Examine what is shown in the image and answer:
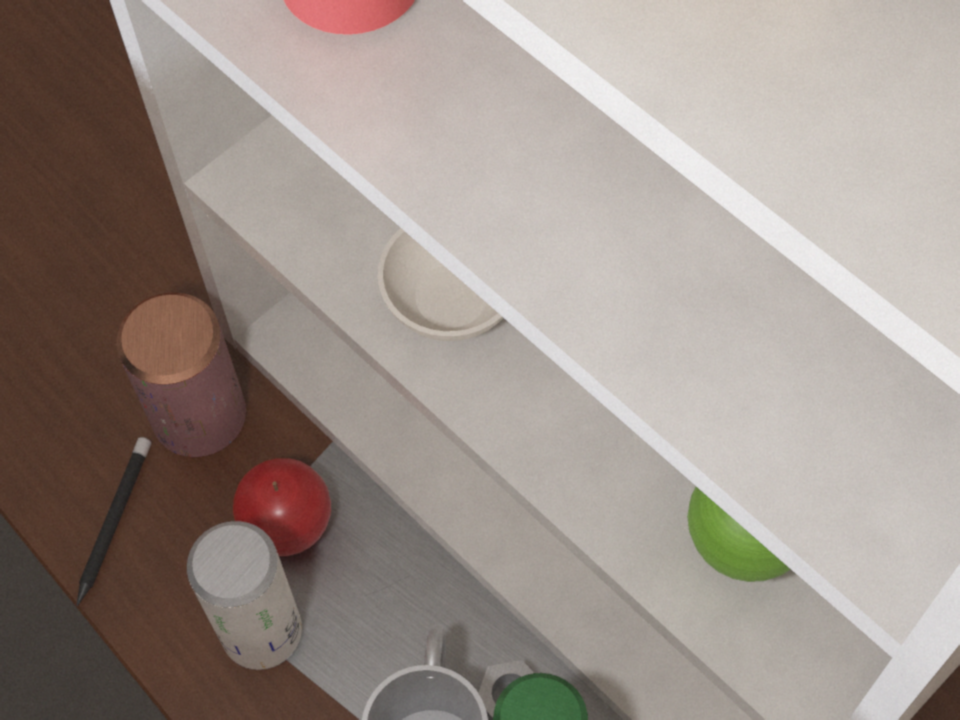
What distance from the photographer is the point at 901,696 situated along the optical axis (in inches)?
26.14

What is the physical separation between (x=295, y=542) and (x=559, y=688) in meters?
0.23

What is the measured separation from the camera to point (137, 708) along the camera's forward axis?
5.589 ft

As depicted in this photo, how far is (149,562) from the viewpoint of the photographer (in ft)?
3.58

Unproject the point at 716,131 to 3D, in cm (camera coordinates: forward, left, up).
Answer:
(50.3, -7.3, 7.1)

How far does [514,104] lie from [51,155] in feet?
1.97

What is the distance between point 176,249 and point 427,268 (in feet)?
1.08

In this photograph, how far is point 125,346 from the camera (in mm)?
1027

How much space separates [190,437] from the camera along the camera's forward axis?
3.580 ft

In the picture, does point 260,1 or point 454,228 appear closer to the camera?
point 454,228

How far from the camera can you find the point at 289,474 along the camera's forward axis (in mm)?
1055

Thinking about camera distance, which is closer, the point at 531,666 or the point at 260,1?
the point at 260,1

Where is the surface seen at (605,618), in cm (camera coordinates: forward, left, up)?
(105.1, -8.1, -16.7)

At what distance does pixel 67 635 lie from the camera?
5.712ft

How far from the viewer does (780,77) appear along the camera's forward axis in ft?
1.68

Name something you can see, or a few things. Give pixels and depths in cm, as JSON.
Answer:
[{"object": "can", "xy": [182, 373], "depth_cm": 101.9}]

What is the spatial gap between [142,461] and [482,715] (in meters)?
0.32

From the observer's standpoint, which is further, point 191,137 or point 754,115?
point 191,137
